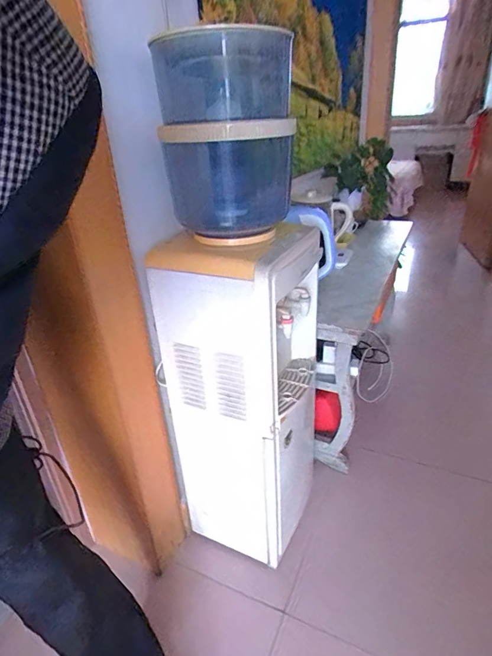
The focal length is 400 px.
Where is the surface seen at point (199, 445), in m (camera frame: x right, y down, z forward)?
(-0.106, 0.269, 0.916)

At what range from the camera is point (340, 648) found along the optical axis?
34.35 inches

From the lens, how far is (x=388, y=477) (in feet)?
4.53

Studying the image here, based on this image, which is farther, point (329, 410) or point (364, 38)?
point (364, 38)

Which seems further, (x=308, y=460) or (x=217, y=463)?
(x=308, y=460)

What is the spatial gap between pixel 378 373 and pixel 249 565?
2.344 feet

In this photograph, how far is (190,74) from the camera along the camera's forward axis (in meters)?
0.64

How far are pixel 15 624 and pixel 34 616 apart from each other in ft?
2.12

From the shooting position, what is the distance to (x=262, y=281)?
2.176 ft

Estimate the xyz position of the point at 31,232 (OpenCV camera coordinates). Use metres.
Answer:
(-0.124, -0.055, 0.231)

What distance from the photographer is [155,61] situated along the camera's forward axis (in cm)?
65.0

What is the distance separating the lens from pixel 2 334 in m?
0.30

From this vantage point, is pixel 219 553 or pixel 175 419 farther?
pixel 219 553

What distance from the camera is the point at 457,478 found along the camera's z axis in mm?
1262

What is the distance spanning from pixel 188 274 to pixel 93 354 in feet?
0.78

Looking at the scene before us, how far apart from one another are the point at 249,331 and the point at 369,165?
132.7 cm

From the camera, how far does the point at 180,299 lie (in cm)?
76.9

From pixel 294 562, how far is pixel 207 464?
1.327ft

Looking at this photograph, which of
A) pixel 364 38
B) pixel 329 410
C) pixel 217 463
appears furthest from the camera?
pixel 364 38

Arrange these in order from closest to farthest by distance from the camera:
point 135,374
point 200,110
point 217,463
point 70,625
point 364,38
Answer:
1. point 70,625
2. point 200,110
3. point 135,374
4. point 217,463
5. point 364,38

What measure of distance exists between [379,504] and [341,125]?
6.026 ft

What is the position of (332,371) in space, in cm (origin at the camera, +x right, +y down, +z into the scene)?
(26.2, 13.1, 120.9)

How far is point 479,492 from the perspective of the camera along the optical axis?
3.996ft
